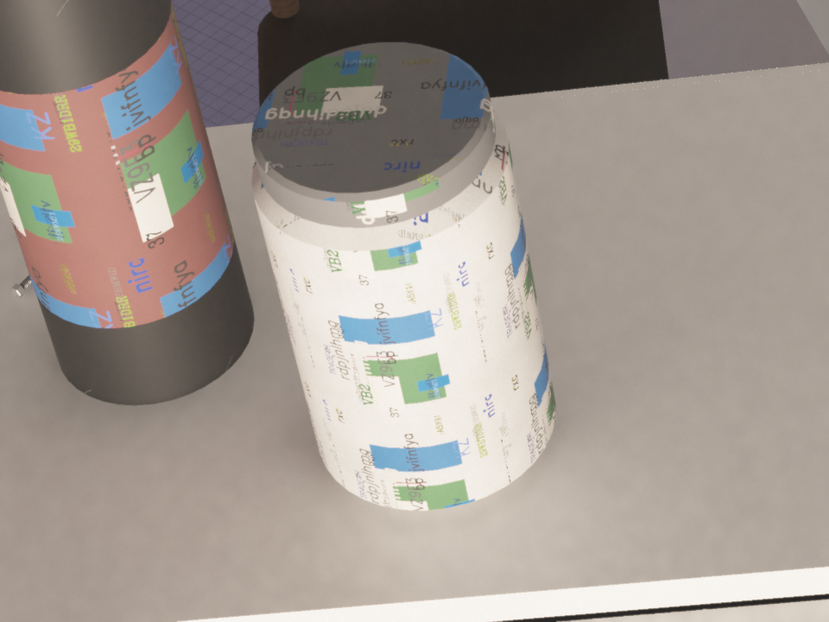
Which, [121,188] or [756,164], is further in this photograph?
[756,164]

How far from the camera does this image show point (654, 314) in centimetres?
113.3

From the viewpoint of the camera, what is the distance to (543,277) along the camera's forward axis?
1.156m

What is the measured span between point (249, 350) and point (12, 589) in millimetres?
134

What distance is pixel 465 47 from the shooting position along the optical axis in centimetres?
297.1

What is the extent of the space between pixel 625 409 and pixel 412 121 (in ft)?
0.520

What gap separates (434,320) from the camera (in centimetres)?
101.2

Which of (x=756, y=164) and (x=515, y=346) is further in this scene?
(x=756, y=164)

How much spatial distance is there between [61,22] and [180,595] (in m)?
0.203

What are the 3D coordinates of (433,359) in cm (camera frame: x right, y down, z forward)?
(0.6, 1.6, 102.3)

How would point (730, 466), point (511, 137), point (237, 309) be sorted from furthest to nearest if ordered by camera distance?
point (511, 137) → point (237, 309) → point (730, 466)

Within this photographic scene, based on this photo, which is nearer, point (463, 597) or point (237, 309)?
point (463, 597)

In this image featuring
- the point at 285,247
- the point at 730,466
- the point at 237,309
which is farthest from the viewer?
the point at 237,309

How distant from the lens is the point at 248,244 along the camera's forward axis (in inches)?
47.08

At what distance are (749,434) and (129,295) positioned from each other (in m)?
0.225

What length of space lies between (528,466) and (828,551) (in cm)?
11.0

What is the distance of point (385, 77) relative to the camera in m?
1.018

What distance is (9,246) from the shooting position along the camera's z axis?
1.217 m

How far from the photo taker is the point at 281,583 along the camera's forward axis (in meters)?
1.066

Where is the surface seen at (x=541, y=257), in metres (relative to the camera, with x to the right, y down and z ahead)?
(0.048, -0.020, 1.165)

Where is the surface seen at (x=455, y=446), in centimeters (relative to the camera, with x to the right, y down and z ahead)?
(1.4, 4.6, 105.2)

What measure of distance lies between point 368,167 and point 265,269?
0.204 m

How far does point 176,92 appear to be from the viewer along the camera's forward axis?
1069mm
